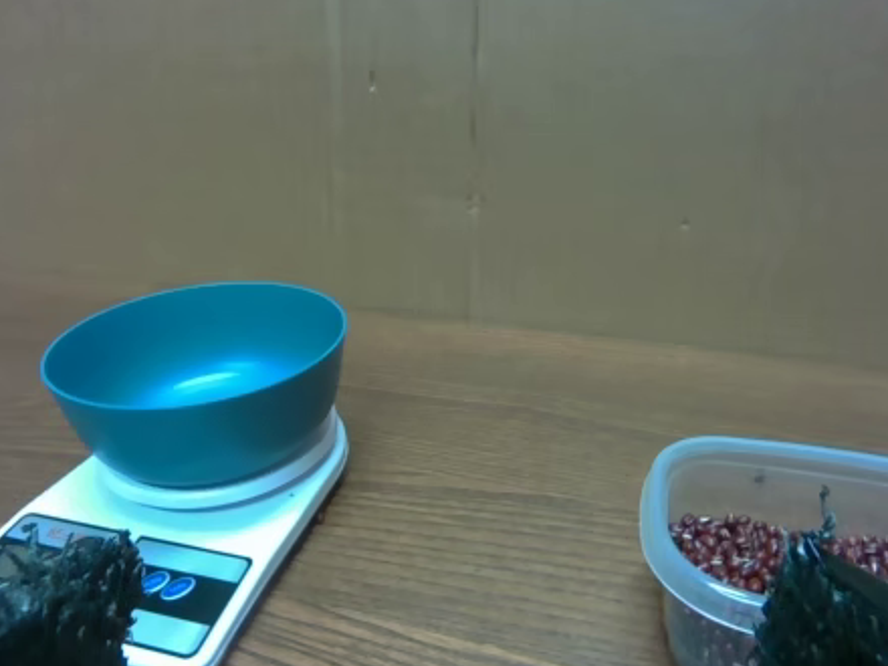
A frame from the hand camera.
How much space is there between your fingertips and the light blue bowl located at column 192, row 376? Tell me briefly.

Roughly 39.7 cm.

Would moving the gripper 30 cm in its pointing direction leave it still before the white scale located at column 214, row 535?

No

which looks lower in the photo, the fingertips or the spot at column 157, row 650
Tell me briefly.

The spot at column 157, row 650 is lower in the photo.

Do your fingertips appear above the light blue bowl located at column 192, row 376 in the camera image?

No.

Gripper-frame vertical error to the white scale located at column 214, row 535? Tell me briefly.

You'd move 16.7 cm down.

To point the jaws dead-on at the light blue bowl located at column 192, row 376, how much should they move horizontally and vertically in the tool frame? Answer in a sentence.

It's 18.4 cm left and 14.1 cm down in the gripper's frame.

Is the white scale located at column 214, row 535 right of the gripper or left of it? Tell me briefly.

Left, that's it.

